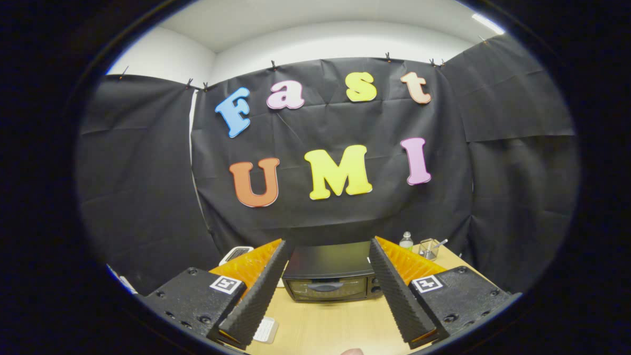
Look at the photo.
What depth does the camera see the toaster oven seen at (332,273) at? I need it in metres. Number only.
0.451
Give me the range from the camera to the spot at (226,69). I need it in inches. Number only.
40.3
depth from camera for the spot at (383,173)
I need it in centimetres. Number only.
93.0
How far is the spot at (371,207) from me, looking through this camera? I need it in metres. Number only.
0.925
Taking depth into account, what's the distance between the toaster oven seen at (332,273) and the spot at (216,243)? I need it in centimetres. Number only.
95.8
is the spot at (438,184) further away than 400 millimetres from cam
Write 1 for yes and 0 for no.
1
